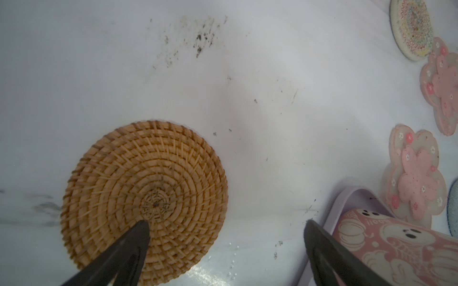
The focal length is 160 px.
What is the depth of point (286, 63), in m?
0.16
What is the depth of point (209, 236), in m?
0.13
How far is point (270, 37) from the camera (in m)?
0.16
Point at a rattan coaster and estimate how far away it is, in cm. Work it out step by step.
Position in the image: (144, 196)
Edges: (68, 179), (223, 223)
Span in pixels = sqrt((223 - 68)^2 + (223 - 179)^2) = 161 px
Actual span ≈ 10.8 cm
Distance = focal length * actual span / span in pixels = 160 * 10.8 / 161 = 10.7 cm
